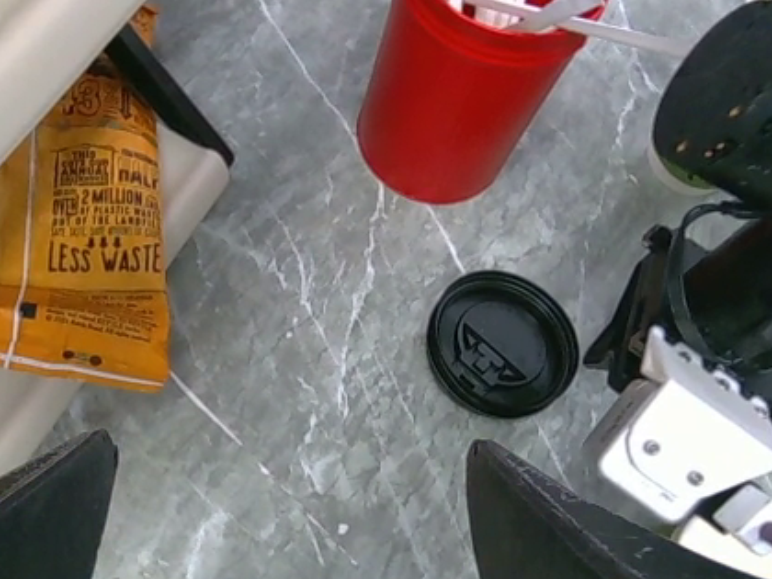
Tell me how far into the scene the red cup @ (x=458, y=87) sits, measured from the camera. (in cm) Maybe 38.6 centimeters.
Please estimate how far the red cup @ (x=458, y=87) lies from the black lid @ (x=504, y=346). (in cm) Roughly 15.4 centimeters.
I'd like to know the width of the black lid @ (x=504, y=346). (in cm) Best guess: 9.2 centimeters.
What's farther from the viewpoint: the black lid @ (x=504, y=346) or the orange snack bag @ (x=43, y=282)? The black lid is further away.
